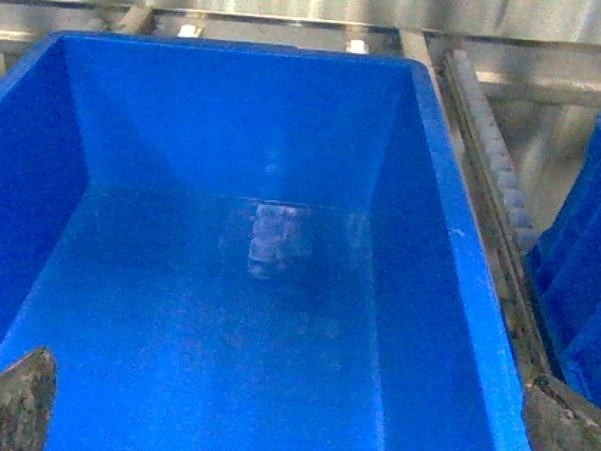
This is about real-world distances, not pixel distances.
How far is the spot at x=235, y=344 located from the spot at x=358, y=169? Roughly 24.6 centimetres.
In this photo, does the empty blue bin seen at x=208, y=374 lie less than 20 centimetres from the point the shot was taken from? No.
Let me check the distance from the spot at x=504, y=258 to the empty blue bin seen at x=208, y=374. Roughly 31.1 centimetres.
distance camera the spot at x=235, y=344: Roughly 47.8 centimetres.
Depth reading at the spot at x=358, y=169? Roughly 62.5 centimetres.
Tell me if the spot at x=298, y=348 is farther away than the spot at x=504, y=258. No.
